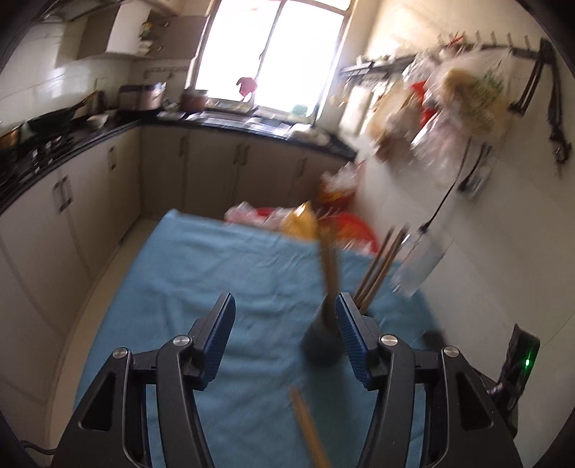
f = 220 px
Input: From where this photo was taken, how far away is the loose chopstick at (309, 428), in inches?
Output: Approx. 8.6 in.
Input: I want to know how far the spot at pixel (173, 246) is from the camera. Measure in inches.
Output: Approx. 16.6 in.
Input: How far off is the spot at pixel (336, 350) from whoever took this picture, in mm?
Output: Approx. 277 mm.
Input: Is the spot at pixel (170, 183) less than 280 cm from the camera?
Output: Yes.
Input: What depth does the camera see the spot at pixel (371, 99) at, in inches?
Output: Approx. 45.4 in.
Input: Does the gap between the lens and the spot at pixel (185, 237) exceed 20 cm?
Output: Yes.
